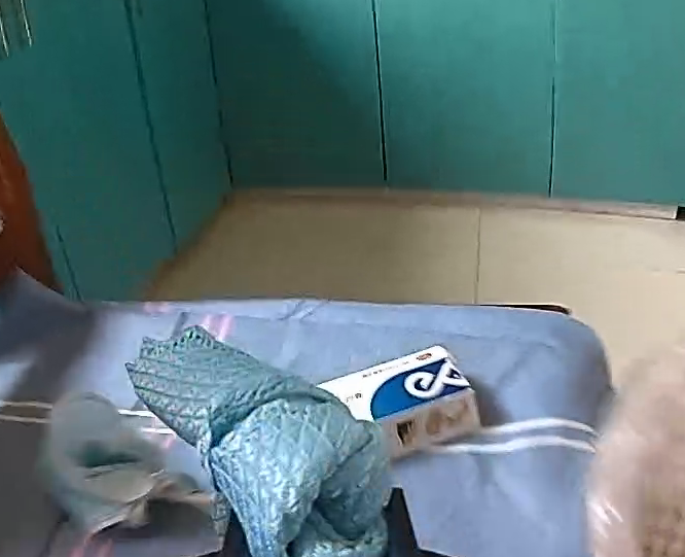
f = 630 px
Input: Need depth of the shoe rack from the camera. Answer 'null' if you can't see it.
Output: null
